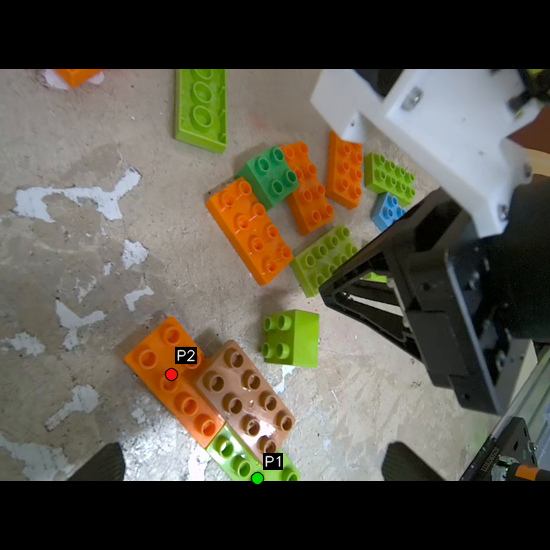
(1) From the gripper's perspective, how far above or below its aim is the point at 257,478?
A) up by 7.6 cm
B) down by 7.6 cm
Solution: B
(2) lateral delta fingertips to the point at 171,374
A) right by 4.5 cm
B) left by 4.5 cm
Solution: B
